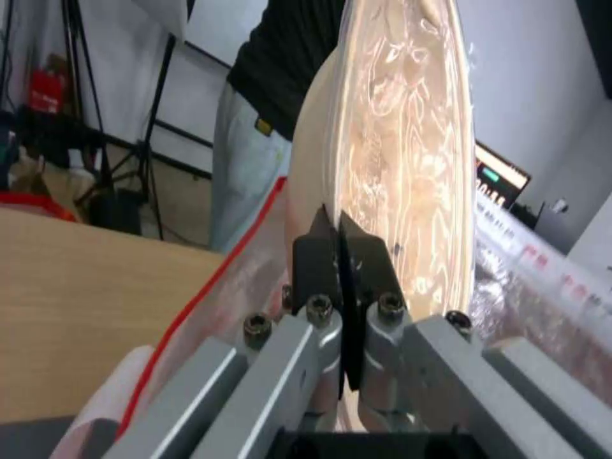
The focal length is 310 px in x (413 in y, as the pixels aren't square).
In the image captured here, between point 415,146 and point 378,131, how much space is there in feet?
0.09

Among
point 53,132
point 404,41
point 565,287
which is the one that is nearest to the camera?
point 404,41

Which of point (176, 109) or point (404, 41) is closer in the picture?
point (404, 41)

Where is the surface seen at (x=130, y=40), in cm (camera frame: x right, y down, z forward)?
(-128.1, -105.1, 225.2)

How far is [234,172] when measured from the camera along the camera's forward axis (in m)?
0.99

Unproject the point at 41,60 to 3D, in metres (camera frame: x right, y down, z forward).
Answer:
(-1.749, -0.846, 2.031)

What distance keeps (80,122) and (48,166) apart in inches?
17.77

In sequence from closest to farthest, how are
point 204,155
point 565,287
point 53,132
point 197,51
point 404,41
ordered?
1. point 404,41
2. point 565,287
3. point 53,132
4. point 197,51
5. point 204,155

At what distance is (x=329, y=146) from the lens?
5.52 inches

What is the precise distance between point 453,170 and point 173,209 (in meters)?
2.30

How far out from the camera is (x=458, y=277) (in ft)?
0.67

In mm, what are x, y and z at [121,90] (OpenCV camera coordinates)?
(-1404, -809, 2349)

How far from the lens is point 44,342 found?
1.089 ft

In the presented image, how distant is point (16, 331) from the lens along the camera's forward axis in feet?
1.07

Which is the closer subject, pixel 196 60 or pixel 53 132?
pixel 53 132

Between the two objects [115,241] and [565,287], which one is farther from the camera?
[115,241]

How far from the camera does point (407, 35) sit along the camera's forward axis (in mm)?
181

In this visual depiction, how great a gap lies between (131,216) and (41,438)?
5.463ft

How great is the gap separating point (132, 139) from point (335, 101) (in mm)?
2808

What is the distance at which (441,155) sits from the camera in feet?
0.65

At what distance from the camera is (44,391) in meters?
0.30

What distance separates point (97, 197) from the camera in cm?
168.6

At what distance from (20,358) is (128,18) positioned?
2459 millimetres
